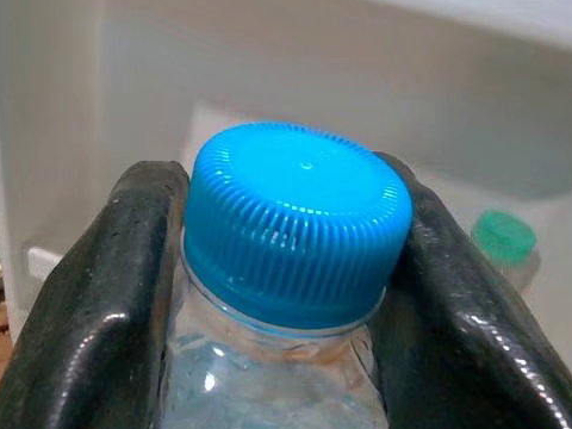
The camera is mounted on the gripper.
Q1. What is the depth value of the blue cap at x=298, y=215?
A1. About 61 mm.

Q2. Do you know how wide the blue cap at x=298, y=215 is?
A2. About 30 mm.

